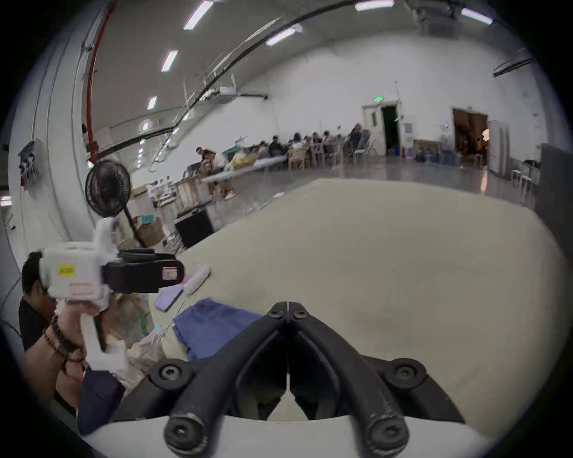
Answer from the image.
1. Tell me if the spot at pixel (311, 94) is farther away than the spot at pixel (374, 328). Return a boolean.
true
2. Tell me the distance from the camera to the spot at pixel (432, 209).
0.60 metres
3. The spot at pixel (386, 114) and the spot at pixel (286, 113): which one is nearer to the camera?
the spot at pixel (386, 114)
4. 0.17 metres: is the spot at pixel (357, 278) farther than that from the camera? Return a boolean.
true
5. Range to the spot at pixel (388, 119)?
4.78 metres
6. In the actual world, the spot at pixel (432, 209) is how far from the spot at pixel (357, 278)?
0.58 metres
